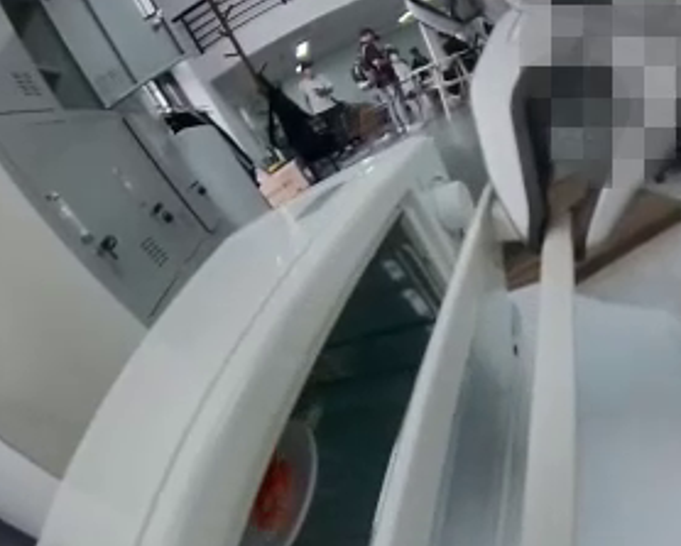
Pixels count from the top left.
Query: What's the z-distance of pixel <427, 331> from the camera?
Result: 31.3 cm
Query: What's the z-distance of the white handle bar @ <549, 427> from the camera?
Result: 9.3 cm
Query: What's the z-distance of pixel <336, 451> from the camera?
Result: 34.7 cm
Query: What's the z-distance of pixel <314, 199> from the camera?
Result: 31.1 cm
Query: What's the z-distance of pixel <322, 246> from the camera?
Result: 19.5 cm
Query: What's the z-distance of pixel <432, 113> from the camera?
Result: 544.3 cm
